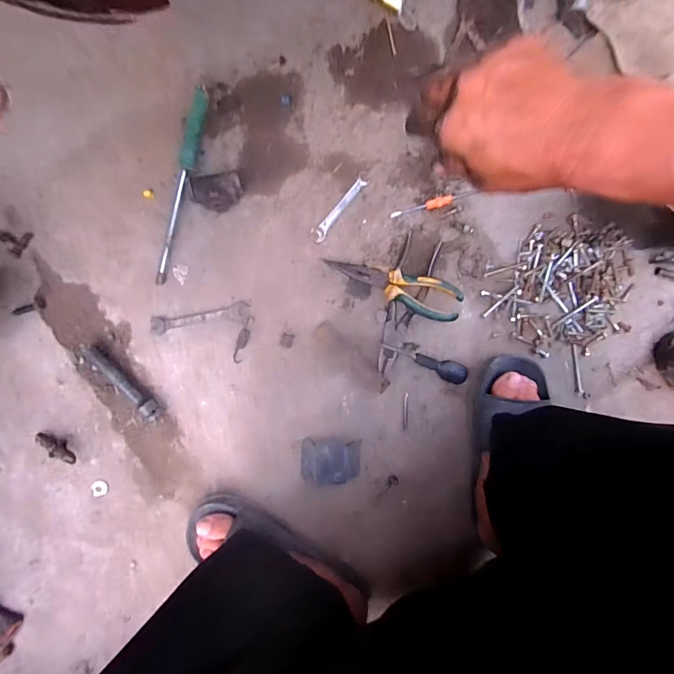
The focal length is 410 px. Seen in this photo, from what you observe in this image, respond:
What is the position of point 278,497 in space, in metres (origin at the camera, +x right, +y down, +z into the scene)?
(-0.077, 0.226, 0.595)

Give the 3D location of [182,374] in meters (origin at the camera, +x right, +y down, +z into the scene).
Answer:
(-0.206, 0.052, 0.593)

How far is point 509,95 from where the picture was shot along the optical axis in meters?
0.24

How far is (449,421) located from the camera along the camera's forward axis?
1.919 feet

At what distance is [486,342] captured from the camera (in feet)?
1.90

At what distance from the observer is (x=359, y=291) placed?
22.58 inches

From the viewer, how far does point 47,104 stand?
0.56 m

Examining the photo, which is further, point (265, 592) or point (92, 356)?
point (92, 356)

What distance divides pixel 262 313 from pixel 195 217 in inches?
6.04

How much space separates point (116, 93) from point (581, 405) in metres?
0.76

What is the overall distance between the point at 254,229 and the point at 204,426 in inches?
11.09

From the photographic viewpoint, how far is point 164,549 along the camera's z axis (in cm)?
60.6

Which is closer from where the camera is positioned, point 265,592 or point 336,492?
point 265,592

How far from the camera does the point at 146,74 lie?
0.55 meters

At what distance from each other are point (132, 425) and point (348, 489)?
310mm

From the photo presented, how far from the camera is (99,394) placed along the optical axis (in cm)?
59.8

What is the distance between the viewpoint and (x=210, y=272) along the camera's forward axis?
0.58m

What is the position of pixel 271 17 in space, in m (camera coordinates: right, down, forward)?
(-0.080, -0.414, 0.541)

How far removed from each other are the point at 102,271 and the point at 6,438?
10.03 inches

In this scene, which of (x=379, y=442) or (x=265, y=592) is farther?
(x=379, y=442)

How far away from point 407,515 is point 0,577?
1.805ft
